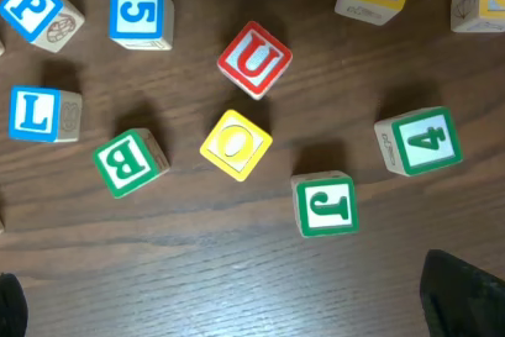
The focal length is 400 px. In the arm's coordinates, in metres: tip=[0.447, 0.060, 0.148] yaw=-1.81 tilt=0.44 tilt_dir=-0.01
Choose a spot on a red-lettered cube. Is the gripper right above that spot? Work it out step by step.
Red-lettered cube: pixel (256, 59)
Spot straight below the gripper: (237, 209)
Gap right in the picture ≈ 0.011 m
Gap up in the picture ≈ 0.085 m
Picture right, in the arm's axes = (cos(yaw), sin(yaw)) = (cos(-1.81), sin(-1.81)) = (-0.237, -0.972)
Picture up, in the arm's axes = (-sin(yaw), cos(yaw)) = (0.972, -0.237)
Move = gap right × picture right + gap up × picture up = 0.011 × (-0.237, -0.972) + 0.085 × (0.972, -0.237) = (0.080, -0.031) m
Goal = tip + move = (0.447, 0.060) + (0.080, -0.031) = (0.527, 0.029) m
Distance to move = √(0.080² + (-0.031)²) = 0.086 m
Lined up (within 0.02 m)? 0.086 ≥ 0.02, so no
